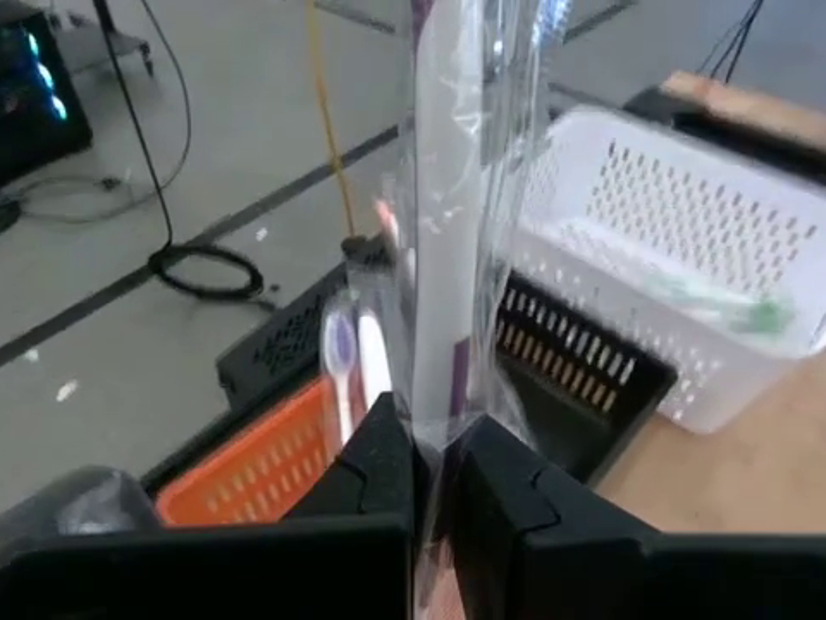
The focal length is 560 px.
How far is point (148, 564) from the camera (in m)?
0.04
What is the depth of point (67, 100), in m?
2.07
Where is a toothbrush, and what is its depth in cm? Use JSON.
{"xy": [339, 336], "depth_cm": 26.3}
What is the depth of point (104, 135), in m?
2.20
